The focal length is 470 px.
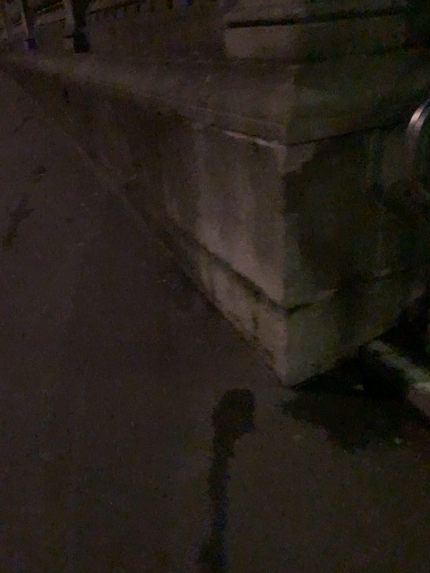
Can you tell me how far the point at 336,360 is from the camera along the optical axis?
6.05 feet

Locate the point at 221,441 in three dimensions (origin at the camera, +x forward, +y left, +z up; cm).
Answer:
(159, -3, -54)

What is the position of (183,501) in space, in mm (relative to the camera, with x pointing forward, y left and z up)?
(1417, 91, -660)

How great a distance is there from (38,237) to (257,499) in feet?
7.23

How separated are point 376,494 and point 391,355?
584 mm

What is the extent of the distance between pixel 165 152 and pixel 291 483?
61.1 inches

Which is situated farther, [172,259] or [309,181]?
[172,259]

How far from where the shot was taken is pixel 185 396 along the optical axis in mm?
1776

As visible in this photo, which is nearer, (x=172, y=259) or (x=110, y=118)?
(x=172, y=259)

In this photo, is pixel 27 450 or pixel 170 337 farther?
pixel 170 337

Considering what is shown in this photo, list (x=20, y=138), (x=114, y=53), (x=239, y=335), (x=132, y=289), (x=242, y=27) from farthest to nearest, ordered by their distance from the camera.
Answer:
(x=20, y=138) → (x=114, y=53) → (x=132, y=289) → (x=239, y=335) → (x=242, y=27)

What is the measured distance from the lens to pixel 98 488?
1478 mm

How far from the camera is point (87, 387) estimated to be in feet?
6.08

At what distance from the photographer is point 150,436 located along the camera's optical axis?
163 centimetres

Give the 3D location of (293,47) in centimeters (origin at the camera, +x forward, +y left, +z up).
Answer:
(140, -23, 69)

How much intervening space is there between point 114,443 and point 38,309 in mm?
970

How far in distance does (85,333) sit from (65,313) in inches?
8.3

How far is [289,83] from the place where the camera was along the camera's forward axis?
1416 millimetres

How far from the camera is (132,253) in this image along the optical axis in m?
2.71

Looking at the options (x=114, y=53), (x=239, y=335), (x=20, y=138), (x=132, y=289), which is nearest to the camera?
(x=239, y=335)

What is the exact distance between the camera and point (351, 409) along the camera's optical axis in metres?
1.66

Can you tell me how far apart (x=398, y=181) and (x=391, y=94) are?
0.26 m

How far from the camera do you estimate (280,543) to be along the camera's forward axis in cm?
128
